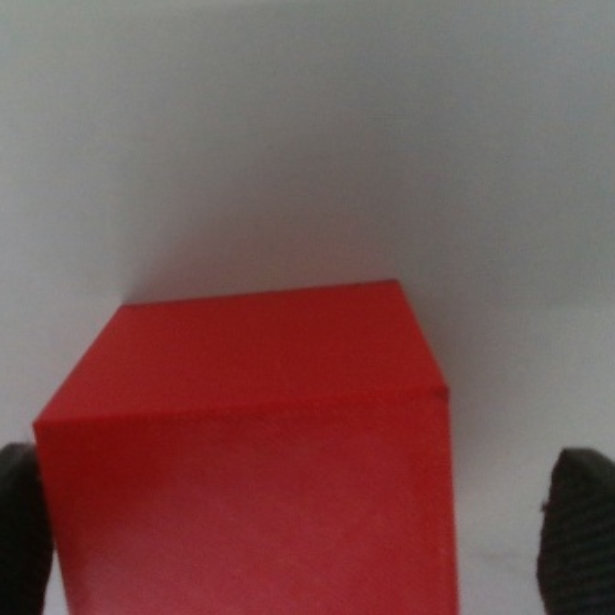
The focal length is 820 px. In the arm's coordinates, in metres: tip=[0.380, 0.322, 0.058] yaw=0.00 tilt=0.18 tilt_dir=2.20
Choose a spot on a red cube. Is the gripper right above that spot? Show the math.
Red cube: at (250, 453)
Spot straight below the gripper: (295, 505)
Offset right in the picture ≈ -0.005 m
Offset up in the picture ≈ 0.015 m
Picture right, in the arm's axes = (cos(yaw), sin(yaw)) = (cos(0.00), sin(0.00)) = (1.000, 0.000)
Picture up, in the arm's axes = (-sin(yaw), cos(yaw)) = (0.000, 1.000)
Move = offset right × picture right + offset up × picture up = -0.005 × (1.000, 0.000) + 0.015 × (0.000, 1.000) = (-0.005, 0.015) m
Goal = tip + move = (0.380, 0.322) + (-0.005, 0.015) = (0.375, 0.337) m
Length of the move = √((-0.005)² + 0.015²) = 0.016 m
Lined up (within 0.02 m)? 0.016 < 0.02, so yes
